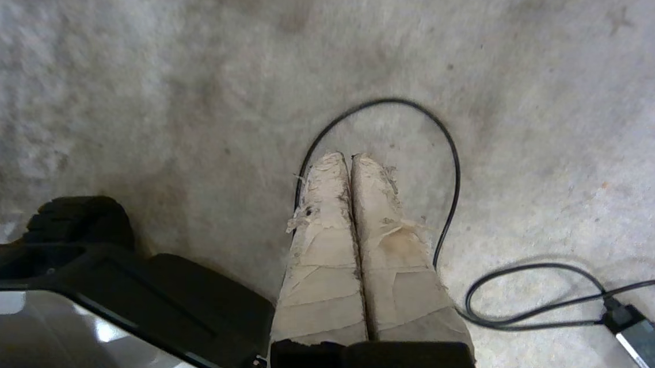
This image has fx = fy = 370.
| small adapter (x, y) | column 644, row 338 |
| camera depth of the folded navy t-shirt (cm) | no folded navy t-shirt visible |
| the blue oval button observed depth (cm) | no blue oval button in view |
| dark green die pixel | no dark green die in view |
